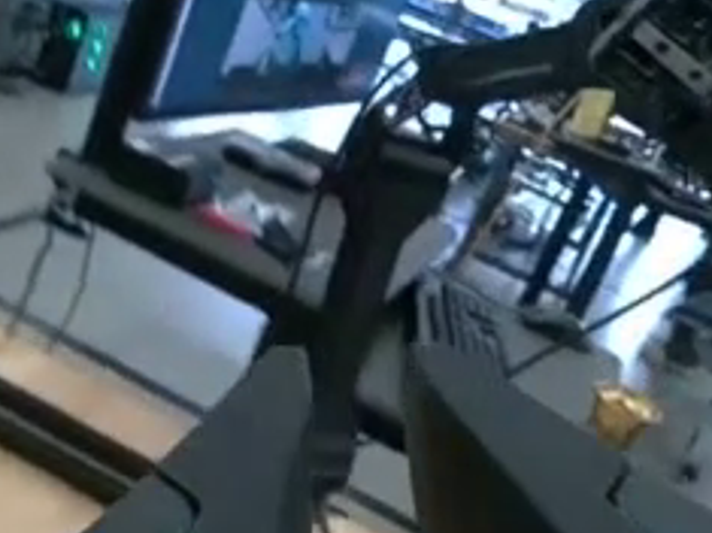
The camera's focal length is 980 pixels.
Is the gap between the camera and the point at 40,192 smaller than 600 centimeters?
Yep.

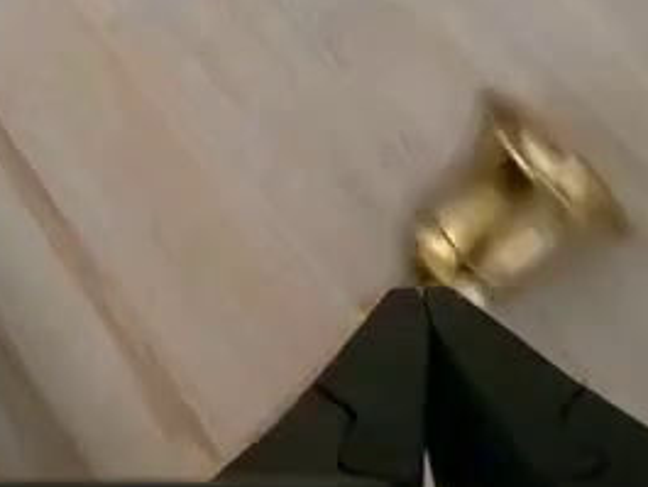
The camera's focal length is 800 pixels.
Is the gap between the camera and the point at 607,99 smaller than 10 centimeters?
Nope.

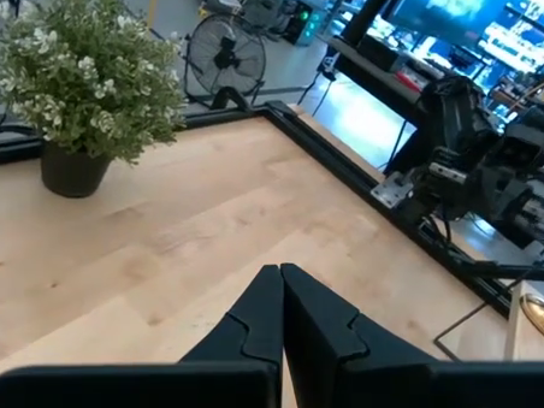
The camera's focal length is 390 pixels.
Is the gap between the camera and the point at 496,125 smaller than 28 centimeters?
Nope.

